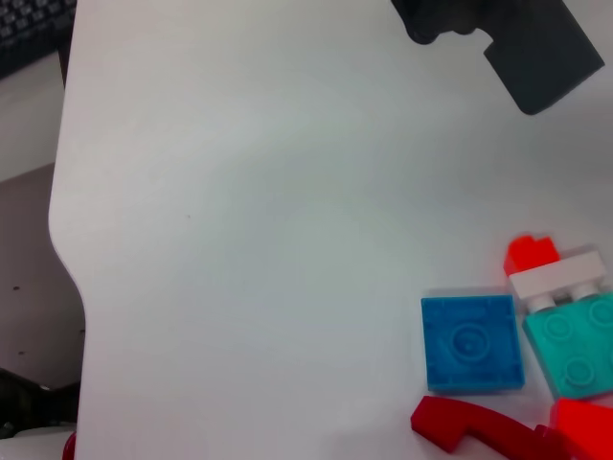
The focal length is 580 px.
the blue block width (real)	1.2in
